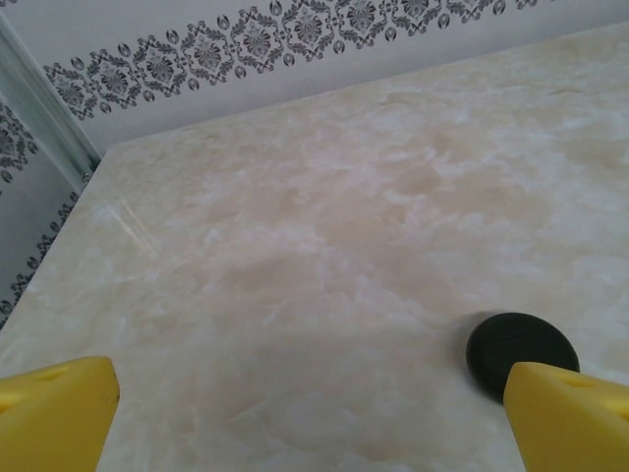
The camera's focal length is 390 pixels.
What is the depth value of the black case at <520, 349>?
[A] 186 mm
[B] 95 mm
[C] 49 mm
[D] 25 mm
-> [A]
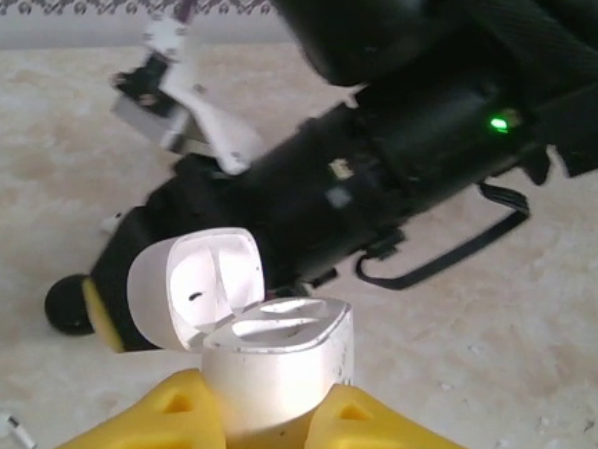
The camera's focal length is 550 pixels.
What is the depth value of the white charging case at <276, 365>?
[A] 28 mm
[B] 16 mm
[C] 81 mm
[D] 47 mm
-> [C]
